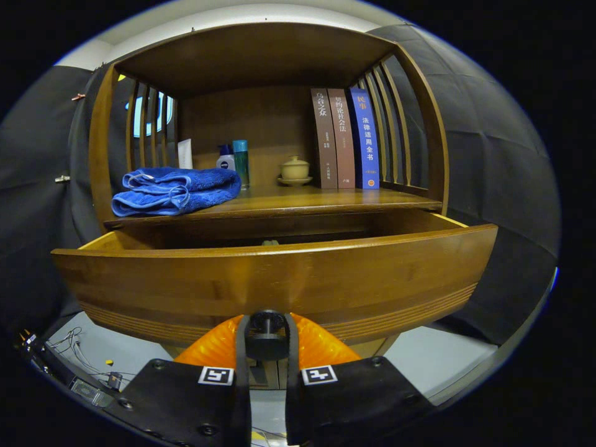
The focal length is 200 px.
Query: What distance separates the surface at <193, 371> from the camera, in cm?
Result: 5.3 cm
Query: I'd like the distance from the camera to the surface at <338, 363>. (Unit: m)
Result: 0.074 m
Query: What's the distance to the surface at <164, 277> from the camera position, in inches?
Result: 5.0 in
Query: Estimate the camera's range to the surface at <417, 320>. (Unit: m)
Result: 0.157 m
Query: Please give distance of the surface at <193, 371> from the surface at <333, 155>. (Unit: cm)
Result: 42.6 cm
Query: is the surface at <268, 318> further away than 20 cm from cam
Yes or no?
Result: no
